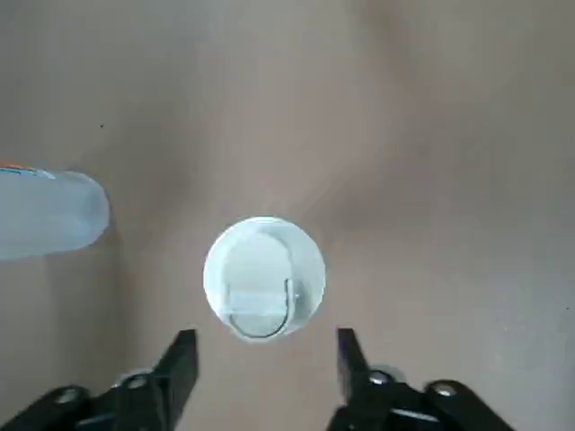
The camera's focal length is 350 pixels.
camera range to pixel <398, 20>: 387mm
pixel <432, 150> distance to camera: 389mm
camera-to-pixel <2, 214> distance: 253mm
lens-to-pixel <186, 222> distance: 396mm
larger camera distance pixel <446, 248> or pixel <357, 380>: pixel <446, 248>
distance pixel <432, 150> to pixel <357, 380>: 340mm
